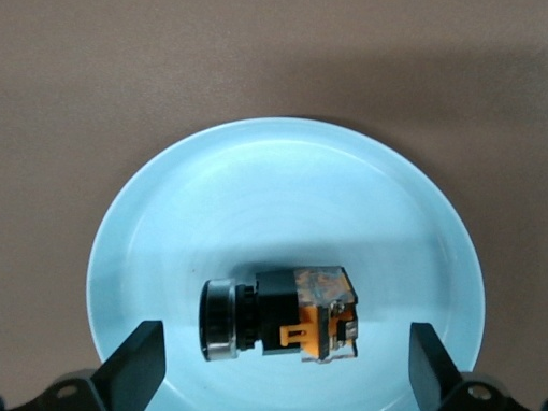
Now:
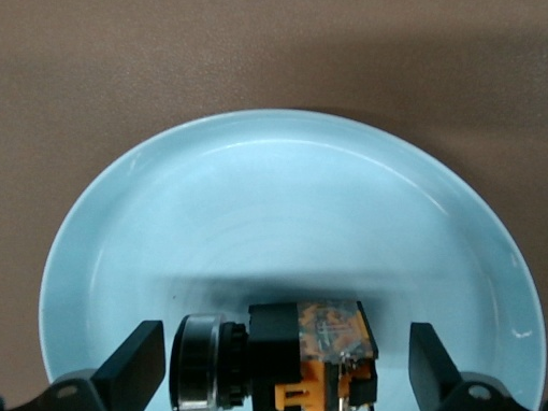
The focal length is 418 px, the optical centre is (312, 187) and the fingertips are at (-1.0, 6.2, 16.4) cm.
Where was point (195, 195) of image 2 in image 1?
[210, 187]
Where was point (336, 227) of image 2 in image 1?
[324, 208]
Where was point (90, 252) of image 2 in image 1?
[125, 237]
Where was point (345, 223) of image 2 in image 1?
[330, 205]
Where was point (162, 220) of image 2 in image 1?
[184, 207]
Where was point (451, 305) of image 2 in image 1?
[414, 266]
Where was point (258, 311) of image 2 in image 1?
[263, 277]
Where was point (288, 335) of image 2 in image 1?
[288, 291]
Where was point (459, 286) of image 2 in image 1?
[420, 253]
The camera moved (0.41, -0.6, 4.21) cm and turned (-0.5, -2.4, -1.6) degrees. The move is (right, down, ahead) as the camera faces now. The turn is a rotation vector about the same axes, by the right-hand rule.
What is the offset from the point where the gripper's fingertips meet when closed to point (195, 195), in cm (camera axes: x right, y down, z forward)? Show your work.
In image 1: (210, 187)
Lens distortion: small
With the camera's turn undone = (210, 187) rotated by (0.5, 2.4, 1.6) degrees = (228, 181)
Parallax in x = 228 − 195 = 33 px
Pixels from centre = 228 − 312 = -84 px
Depth = (focal length × move right − pixels from centre × move ahead) / parallax = (418 × 0.41 − (-84) × 4.21) / 33 = (171.38 − (-353.64)) / 33 = 525.02 / 33 = 15.9 cm
Right of the camera = (x − centre x) × depth / focal length = (195 − 312) × 15.9 / 418 = -4.5 cm
Down from the camera = (y − centre y) × depth / focal length = (195 − 187) × 15.9 / 418 = 0.3 cm
Offset = (right, down, depth) − fingertips = (-4.5, 0.3, 15.9) − (-1.0, 6.2, 16.4) = (-3.5, -5.9, -0.5) cm
Between the fingers? no
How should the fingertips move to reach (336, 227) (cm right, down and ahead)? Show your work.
In image 1: (324, 208)
Lens distortion: small
With the camera's turn undone = (324, 208) rotated by (0.5, 2.4, 1.6) degrees = (341, 205)
Parallax in y = 205 − 227 = -22 px
Pixels from centre = 205 − 187 = 18 px
Depth = (focal length × move down − pixels from centre × move ahead) / parallax = (418 × (-0.6) − 18 × 4.21) / (-22) = (-250.8 − 75.78) / (-22) = -326.58 / (-22) = 14.8 cm
Right of the camera = (x − centre x) × depth / focal length = (336 − 312) × 14.8 / 418 = 0.8 cm
Down from the camera = (y − centre y) × depth / focal length = (227 − 187) × 14.8 / 418 = 1.4 cm
Offset = (right, down, depth) − fingertips = (0.8, 1.4, 14.8) − (-1.0, 6.2, 16.4) = (1.8, -4.8, -1.6) cm
Between the fingers? no
